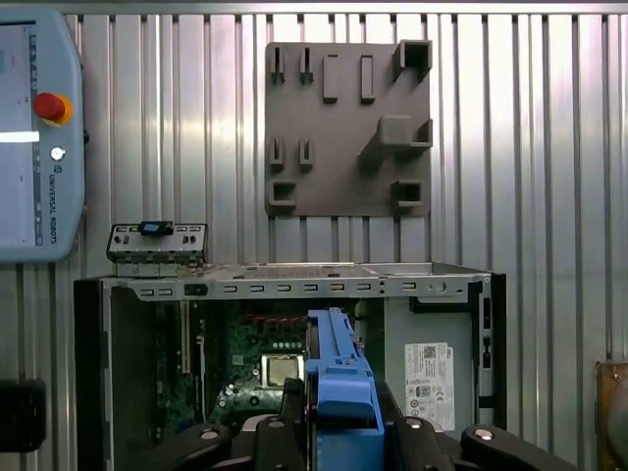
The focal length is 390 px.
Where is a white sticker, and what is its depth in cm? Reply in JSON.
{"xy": [432, 364], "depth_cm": 33.7}
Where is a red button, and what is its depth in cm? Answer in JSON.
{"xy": [47, 107], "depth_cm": 42.1}
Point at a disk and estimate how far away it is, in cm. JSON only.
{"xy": [339, 384], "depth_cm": 12.4}
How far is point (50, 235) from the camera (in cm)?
44.0
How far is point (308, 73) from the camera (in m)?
0.47
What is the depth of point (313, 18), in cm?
49.1
